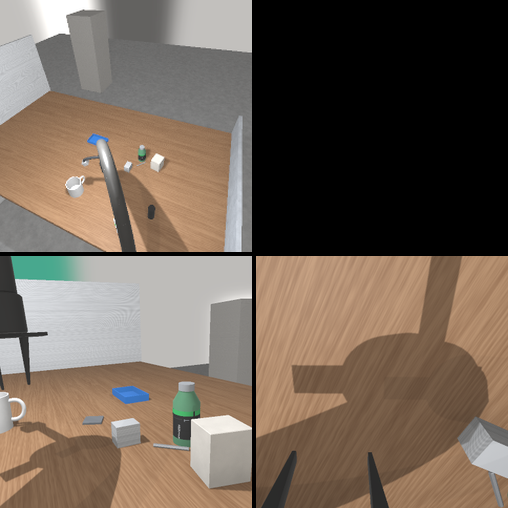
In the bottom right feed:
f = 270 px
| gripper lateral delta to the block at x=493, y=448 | right by 15.2 centimeters |
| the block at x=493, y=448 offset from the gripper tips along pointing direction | 10.1 centimeters |
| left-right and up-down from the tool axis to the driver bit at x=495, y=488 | right by 19.6 centimeters, down by 15.7 centimeters |
